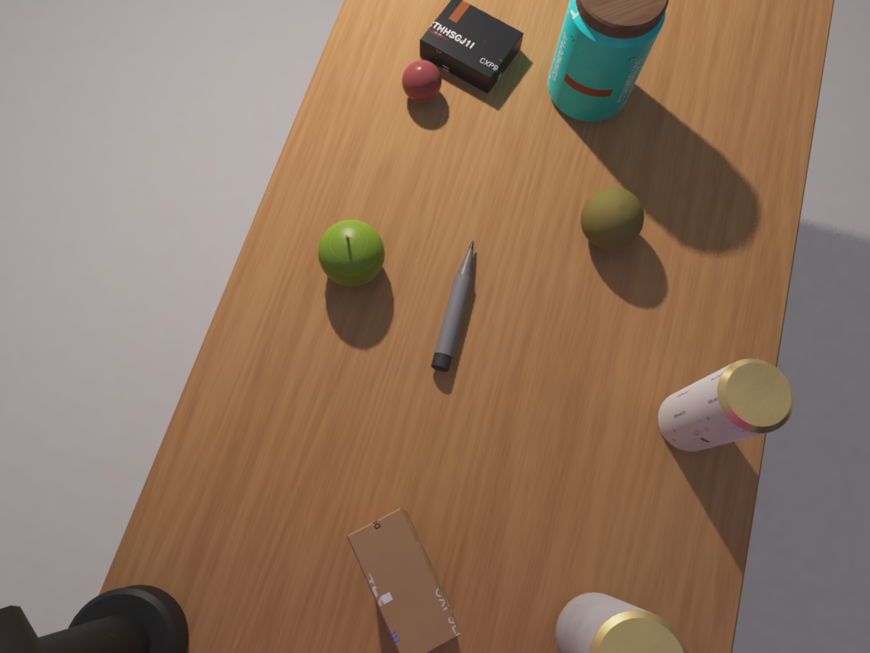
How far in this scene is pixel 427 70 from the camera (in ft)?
2.112

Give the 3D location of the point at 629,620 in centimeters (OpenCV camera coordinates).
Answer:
(12.6, 19.1, 43.1)

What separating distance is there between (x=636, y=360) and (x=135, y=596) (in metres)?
0.459

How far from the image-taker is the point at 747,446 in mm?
585

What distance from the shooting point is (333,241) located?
1.894 feet

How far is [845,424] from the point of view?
4.257 ft

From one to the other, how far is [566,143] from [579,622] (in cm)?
44.0

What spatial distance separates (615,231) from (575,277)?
2.39 inches

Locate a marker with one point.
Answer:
(453, 314)

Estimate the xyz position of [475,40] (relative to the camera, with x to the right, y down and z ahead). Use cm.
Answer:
(4.1, -28.8, 67.0)

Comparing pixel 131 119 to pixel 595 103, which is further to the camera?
pixel 131 119

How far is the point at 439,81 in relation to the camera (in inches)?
25.76

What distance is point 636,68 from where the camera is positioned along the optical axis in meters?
0.604

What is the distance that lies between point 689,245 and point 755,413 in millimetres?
228

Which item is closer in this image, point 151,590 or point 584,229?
point 151,590

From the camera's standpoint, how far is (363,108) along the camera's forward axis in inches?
26.61

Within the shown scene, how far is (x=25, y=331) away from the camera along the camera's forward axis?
1327mm

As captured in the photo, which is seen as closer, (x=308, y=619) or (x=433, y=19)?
(x=308, y=619)
